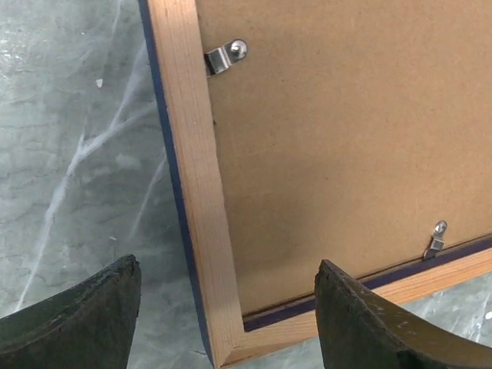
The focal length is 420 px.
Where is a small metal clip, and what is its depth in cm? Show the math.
Location: (436, 242)
Edge pixels: (430, 258), (445, 222)
Span in the image = √((445 - 430)² + (258 - 222)²) = 39 px
True span ≈ 2.0 cm
Depth = focal length × true span / span in the image = 420 × 2.0 / 39 = 21.5 cm
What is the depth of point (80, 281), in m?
0.162
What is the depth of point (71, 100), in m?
0.142
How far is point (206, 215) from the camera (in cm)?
15.3
